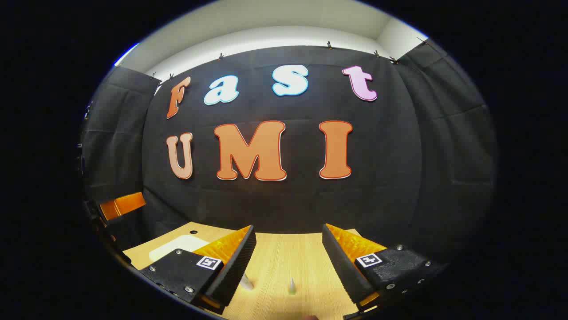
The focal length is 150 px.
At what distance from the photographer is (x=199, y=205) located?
2.297 feet

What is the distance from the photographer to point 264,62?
1.869ft

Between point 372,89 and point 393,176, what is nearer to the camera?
point 372,89

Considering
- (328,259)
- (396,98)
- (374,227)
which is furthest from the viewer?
(374,227)

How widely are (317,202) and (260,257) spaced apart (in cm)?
39.3

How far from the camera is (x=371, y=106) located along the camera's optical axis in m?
0.56

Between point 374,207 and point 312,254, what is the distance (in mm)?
439

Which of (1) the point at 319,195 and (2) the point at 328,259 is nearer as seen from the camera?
(2) the point at 328,259

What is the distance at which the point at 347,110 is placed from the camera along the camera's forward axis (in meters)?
0.58

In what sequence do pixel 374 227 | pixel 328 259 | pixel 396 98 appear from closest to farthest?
pixel 328 259
pixel 396 98
pixel 374 227

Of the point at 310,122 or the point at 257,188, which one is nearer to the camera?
the point at 310,122

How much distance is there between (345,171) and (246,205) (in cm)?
52.1

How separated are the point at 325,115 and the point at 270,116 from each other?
24.6 cm

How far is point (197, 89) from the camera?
1.980 ft

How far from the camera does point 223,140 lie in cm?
62.1

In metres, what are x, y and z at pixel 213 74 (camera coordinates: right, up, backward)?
(-0.409, 0.589, -0.592)

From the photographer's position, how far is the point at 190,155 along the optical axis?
2.098 feet

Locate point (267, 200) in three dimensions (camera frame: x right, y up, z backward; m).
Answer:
(-0.081, -0.195, -0.670)

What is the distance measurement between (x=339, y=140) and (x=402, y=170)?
0.43 meters

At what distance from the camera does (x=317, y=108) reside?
58.7cm

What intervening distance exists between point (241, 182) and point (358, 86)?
0.81 meters

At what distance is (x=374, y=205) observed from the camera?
2.121 ft

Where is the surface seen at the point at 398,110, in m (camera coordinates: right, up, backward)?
(0.631, 0.336, -0.546)
